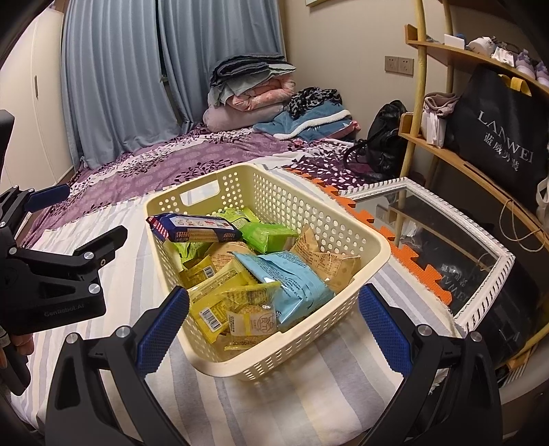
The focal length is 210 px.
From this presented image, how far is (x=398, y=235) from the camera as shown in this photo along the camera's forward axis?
346 millimetres

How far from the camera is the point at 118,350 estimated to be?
0.050 metres

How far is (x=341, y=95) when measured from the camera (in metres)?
1.062

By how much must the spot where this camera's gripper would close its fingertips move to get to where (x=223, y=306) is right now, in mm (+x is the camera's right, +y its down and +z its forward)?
(-48, 38, 53)

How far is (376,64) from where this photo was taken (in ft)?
2.376

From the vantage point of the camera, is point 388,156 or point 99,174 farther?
point 99,174

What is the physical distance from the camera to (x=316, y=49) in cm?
105.0

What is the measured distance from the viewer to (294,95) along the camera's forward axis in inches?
46.50

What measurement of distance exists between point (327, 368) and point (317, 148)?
3.111 feet

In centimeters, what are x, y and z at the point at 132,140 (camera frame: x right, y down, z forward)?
(-107.5, -65.7, 125.1)

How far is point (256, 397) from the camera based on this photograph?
157 mm

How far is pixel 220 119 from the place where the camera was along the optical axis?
124.0 centimetres

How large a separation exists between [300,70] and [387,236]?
1.563 m

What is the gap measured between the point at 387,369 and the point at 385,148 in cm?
73.8

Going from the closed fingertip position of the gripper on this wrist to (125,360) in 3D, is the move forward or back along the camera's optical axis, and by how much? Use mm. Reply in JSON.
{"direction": "back", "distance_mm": 82}

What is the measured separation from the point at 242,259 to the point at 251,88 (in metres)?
1.294

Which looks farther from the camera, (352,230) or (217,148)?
(217,148)

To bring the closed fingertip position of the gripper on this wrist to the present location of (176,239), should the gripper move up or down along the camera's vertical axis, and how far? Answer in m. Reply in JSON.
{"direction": "up", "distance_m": 0.023}

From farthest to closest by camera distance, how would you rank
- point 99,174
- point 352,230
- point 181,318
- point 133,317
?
point 99,174
point 133,317
point 352,230
point 181,318

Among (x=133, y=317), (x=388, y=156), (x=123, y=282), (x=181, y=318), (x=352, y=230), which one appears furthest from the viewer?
(x=388, y=156)

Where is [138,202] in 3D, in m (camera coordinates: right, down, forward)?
(-0.499, -0.086, 0.663)

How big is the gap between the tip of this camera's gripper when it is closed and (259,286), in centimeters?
5.0

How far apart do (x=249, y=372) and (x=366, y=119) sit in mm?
1212

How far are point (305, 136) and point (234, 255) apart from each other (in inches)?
39.59

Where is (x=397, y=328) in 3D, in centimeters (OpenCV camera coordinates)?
(5.0, 4.1, 6.8)

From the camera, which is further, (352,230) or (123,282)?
(123,282)

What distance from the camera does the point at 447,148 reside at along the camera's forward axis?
1.443ft
